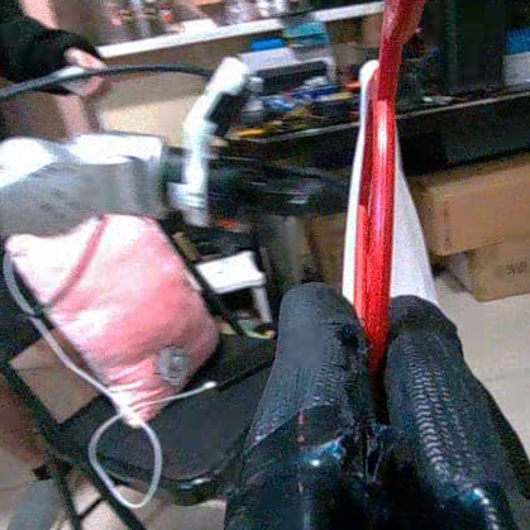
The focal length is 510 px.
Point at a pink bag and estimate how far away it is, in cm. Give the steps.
Location: (110, 282)
Endpoints: (64, 335), (178, 258)
Apparent span = sqrt((178 - 64)**2 + (335 - 258)**2) = 138 px
Real span ~ 24.3 cm
Distance = focal length * real span / apparent span = 510 * 24.3 / 138 = 89.8 cm
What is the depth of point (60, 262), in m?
0.803
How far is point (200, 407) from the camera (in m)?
0.873
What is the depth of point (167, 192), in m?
0.378
